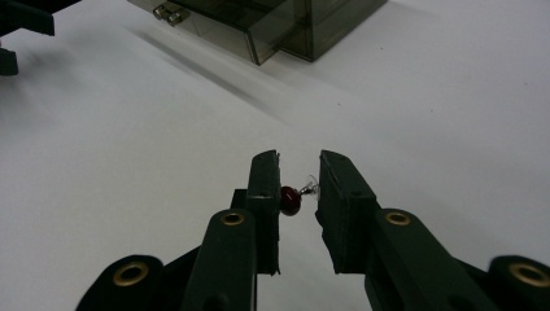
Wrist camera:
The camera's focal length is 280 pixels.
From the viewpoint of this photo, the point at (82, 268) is 17.5 centimetres away.
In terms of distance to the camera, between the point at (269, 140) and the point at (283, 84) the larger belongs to the point at (283, 84).
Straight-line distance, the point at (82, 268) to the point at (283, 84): 20.1 centimetres.
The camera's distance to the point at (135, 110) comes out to 26.2 centimetres.
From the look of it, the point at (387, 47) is 26.3 centimetres from the camera.
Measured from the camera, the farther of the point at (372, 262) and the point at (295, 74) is the point at (295, 74).
